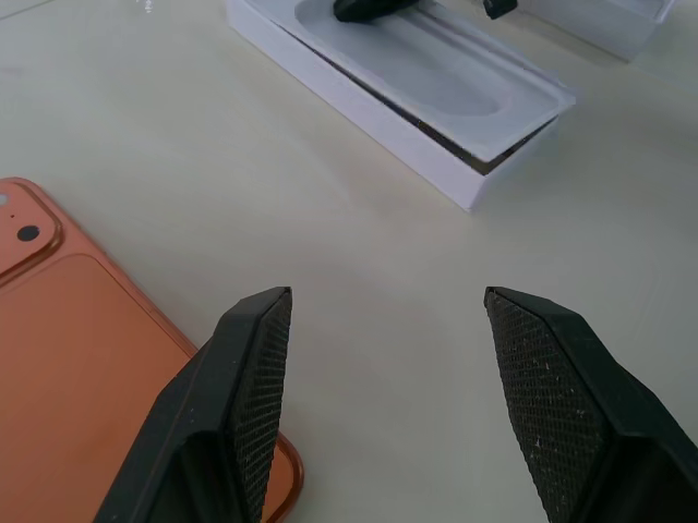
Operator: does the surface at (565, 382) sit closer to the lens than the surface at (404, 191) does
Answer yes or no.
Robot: yes
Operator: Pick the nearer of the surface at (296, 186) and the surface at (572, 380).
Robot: surface at (572, 380)
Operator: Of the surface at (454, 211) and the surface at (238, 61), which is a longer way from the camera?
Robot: surface at (238, 61)
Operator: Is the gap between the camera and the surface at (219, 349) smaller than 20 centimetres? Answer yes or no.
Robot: yes
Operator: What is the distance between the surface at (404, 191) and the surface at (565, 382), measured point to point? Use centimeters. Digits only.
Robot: 14.5
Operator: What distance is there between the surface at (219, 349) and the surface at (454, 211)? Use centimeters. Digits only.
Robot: 15.1
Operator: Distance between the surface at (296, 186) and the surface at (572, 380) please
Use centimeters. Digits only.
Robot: 15.4
